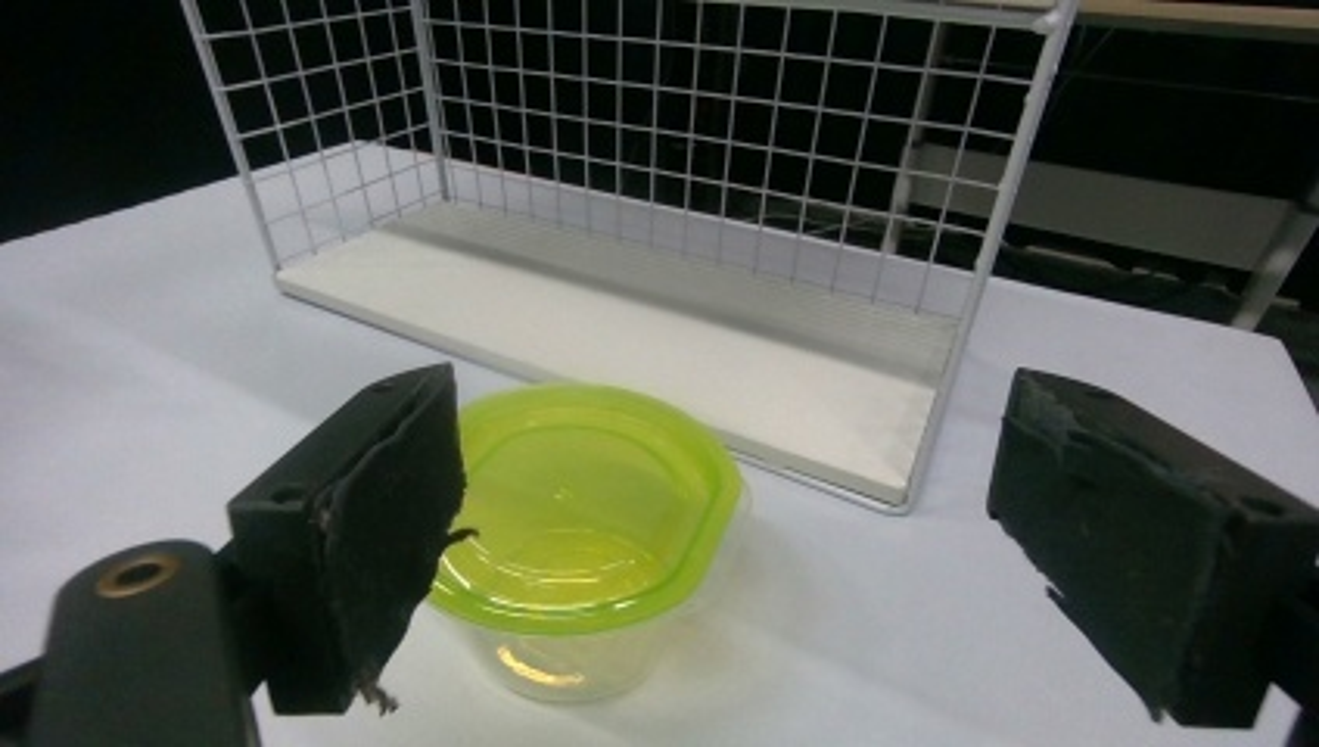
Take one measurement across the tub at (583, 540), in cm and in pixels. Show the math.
True size ≈ 10.2 cm
Edges: (563, 697), (617, 391)
Size in pixels = √((617 − 563)² + (697 − 391)²) = 311 px
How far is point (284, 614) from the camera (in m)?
0.065
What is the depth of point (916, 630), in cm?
23.8
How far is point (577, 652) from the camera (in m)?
0.223
